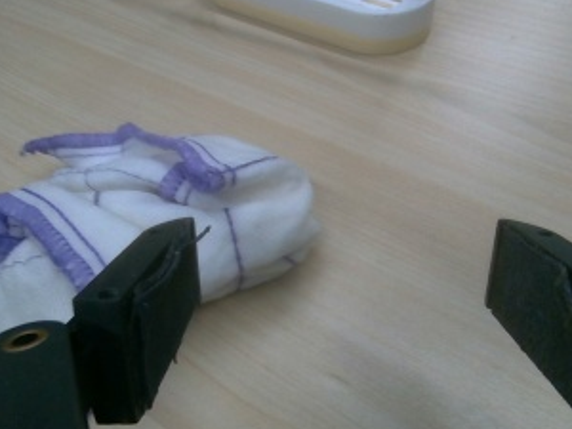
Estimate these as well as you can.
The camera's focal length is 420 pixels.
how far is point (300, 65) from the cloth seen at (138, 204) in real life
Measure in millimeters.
around 143 mm

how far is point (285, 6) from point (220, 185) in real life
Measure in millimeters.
around 167 mm

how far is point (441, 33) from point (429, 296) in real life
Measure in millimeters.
around 177 mm

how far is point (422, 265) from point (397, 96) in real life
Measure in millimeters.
around 103 mm

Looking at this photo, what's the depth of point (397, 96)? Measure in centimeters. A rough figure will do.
around 22 cm

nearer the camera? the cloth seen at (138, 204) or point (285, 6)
the cloth seen at (138, 204)

